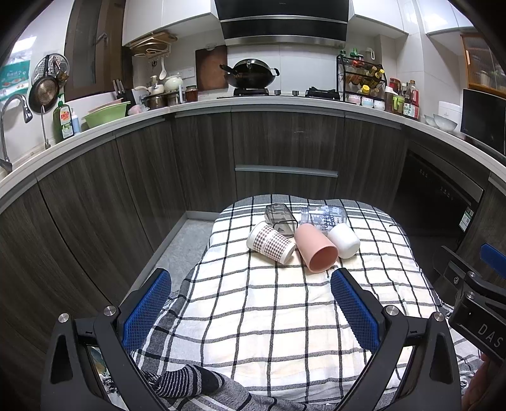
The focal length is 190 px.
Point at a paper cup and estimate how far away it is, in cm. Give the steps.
Position in the image: (264, 239)
Edge pixels: (251, 231), (290, 256)
Span in pixels = sqrt((290 - 251)^2 + (256 - 231)^2) = 46 px
Physical span ≈ 9.9 cm
Distance from the camera = focal length * physical span / span in pixels = 190 * 9.9 / 46 = 40.9 cm
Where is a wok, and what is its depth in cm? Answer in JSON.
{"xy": [250, 73], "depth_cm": 90.8}
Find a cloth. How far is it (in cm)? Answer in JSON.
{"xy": [262, 323], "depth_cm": 30.3}
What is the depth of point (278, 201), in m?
0.65
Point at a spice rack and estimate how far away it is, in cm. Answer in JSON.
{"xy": [348, 66], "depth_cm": 90.6}
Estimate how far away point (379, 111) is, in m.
0.73
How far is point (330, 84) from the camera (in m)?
1.16
